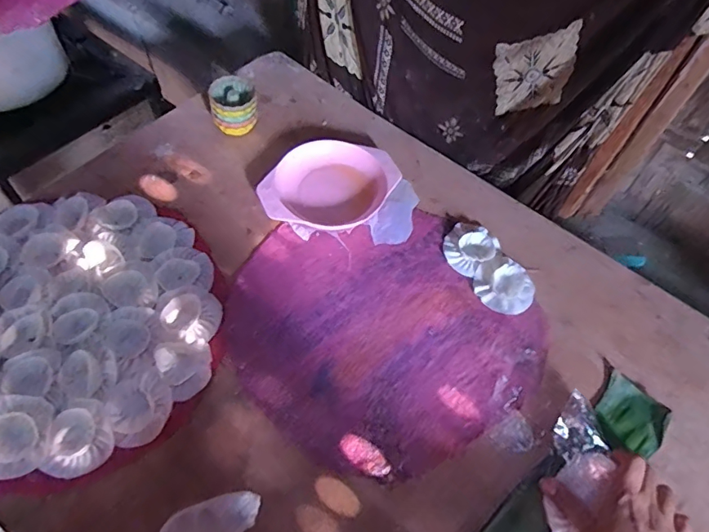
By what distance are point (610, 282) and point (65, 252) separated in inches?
26.23

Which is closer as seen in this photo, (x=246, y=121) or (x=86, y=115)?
(x=246, y=121)

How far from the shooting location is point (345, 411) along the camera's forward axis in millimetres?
536

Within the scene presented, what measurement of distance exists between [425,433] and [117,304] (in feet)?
1.195

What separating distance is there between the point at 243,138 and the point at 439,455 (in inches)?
19.17

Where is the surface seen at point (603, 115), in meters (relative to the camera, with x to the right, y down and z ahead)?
(0.284, -0.173, 0.544)

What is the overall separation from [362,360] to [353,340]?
2.5 cm

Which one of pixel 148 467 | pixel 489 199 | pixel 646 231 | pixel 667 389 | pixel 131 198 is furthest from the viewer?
pixel 646 231

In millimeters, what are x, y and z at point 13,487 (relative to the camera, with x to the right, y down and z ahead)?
(-311, 200, 480)

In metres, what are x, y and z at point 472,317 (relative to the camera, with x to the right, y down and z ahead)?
(0.142, 0.060, 0.599)

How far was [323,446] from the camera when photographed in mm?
519

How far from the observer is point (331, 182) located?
671mm

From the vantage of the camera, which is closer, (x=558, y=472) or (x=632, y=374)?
(x=558, y=472)

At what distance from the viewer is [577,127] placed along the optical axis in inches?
22.40

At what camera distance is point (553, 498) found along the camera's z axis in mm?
504

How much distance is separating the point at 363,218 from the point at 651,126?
1.240 feet

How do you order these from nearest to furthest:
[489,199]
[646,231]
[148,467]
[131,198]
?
[148,467]
[131,198]
[489,199]
[646,231]

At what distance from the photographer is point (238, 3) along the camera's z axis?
100.9 centimetres

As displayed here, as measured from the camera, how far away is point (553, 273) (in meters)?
0.637

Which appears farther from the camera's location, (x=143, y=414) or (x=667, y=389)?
(x=667, y=389)

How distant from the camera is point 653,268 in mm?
750

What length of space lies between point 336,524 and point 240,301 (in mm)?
251

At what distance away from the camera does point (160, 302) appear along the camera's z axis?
560mm
